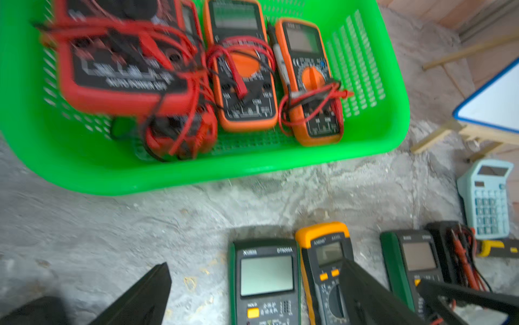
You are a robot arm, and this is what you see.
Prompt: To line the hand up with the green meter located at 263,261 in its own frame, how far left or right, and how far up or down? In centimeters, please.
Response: 1.0 cm right; 9.5 cm down

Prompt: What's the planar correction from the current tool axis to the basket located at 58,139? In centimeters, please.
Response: 13.5 cm left; 4.7 cm up

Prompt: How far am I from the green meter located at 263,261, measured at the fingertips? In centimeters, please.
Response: 12.3 cm

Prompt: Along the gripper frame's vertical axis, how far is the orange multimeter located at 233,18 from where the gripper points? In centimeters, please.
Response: 13.8 cm up

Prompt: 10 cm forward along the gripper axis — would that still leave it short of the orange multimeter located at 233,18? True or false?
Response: true

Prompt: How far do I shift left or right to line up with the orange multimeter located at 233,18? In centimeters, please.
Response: 2.6 cm left

